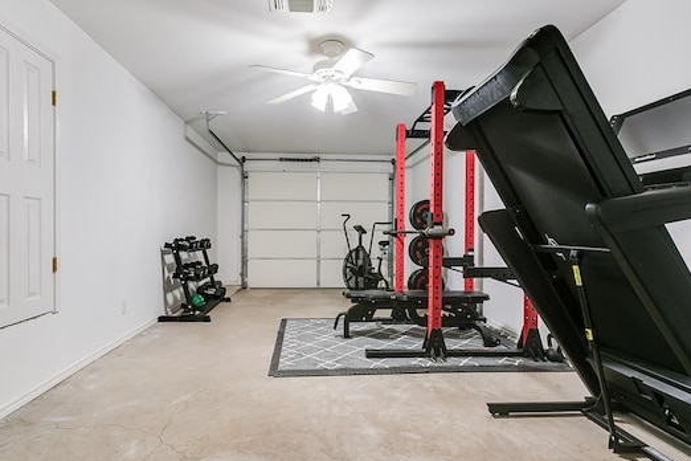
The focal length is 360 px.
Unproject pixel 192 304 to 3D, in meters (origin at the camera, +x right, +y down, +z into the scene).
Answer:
(-2.01, 0.96, 4.64)

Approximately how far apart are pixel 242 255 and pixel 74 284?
4689 mm

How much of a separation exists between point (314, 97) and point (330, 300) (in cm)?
370

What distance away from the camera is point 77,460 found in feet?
5.49

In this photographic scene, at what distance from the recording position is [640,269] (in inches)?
49.1

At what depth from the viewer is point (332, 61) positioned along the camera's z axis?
320 centimetres

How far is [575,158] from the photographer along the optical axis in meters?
1.37

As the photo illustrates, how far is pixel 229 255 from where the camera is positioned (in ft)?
24.6

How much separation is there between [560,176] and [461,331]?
125 inches

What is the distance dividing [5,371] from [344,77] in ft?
10.7

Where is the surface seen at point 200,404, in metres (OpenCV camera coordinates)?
(-0.93, 1.11, 2.27)

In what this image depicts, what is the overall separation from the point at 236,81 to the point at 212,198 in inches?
141

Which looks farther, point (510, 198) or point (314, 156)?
point (314, 156)

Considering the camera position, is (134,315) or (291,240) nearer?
(134,315)

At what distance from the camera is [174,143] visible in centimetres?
497

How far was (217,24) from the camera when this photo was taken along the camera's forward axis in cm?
281

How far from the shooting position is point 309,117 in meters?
5.19

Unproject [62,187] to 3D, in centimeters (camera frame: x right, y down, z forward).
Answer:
(-213, -32, 261)

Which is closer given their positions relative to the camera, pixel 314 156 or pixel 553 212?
pixel 553 212

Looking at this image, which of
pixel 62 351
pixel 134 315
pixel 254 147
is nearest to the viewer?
pixel 62 351

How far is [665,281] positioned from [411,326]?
340 centimetres

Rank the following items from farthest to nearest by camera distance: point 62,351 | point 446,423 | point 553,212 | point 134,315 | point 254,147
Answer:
point 254,147, point 134,315, point 62,351, point 446,423, point 553,212

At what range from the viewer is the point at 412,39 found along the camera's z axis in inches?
124
